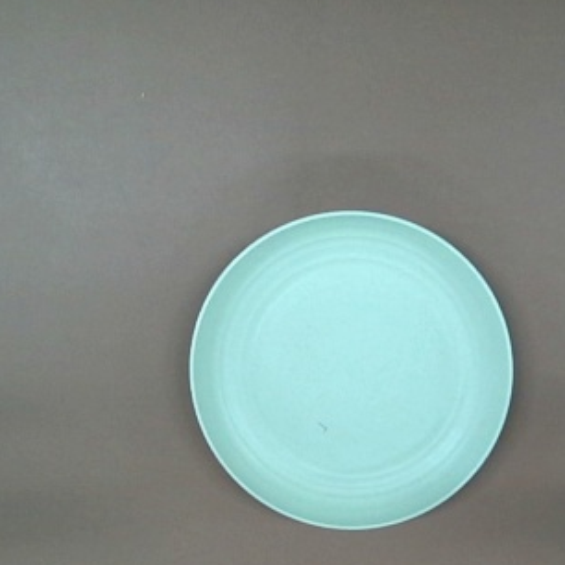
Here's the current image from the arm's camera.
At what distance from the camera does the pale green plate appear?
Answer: I'd say 52 cm.
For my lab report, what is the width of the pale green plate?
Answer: The pale green plate: about 22 cm.
